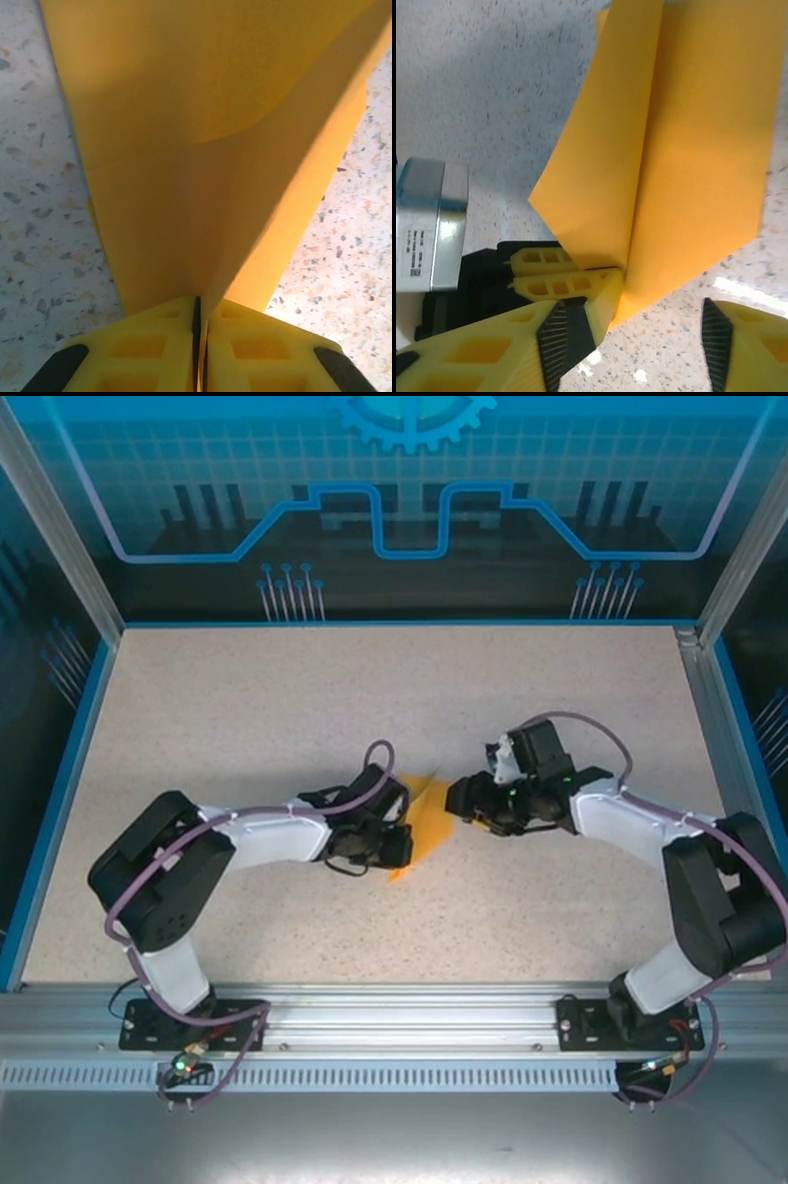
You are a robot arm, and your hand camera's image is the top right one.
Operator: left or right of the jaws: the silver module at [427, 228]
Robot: Left
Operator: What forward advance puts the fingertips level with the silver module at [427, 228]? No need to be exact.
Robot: 3 cm
